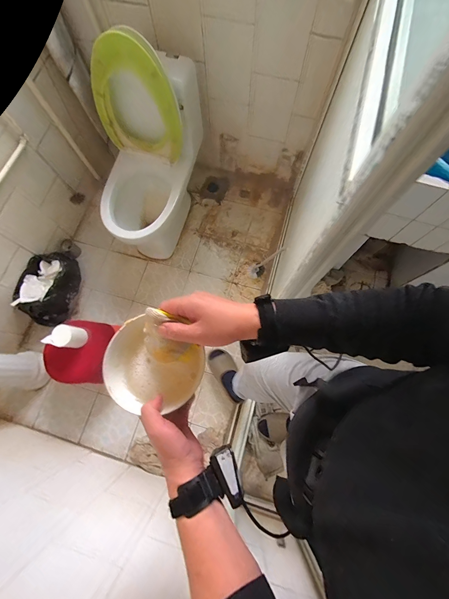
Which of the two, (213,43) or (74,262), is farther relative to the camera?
(74,262)

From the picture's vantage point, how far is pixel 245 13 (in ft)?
3.172

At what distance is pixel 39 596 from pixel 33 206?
4.723ft

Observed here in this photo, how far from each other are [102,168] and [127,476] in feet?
5.583

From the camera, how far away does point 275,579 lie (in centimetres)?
80.1

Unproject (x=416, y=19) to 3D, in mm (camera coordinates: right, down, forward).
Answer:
(643, -937, 894)

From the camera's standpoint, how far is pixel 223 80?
123.4 cm

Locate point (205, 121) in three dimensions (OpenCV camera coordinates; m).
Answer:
(-0.102, -0.971, 1.461)

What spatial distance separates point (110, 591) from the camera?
0.599 metres

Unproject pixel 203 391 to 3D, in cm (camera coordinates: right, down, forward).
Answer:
(-10.9, 46.7, 135.5)

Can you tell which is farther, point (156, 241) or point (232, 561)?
point (156, 241)

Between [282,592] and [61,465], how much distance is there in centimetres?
90.3

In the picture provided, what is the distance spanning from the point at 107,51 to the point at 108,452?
1.642 meters

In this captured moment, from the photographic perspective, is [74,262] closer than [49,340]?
No

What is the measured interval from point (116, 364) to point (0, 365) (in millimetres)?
1086

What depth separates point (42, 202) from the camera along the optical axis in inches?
54.16

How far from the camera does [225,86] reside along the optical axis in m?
1.262

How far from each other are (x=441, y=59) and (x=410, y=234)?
990 millimetres

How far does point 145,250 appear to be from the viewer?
1.554 m

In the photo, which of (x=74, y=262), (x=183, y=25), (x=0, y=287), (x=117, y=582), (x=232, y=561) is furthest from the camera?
(x=74, y=262)

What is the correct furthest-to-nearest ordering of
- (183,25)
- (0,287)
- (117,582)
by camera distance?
(0,287) → (183,25) → (117,582)

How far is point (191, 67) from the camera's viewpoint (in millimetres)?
1071

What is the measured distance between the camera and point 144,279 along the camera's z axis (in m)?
1.564
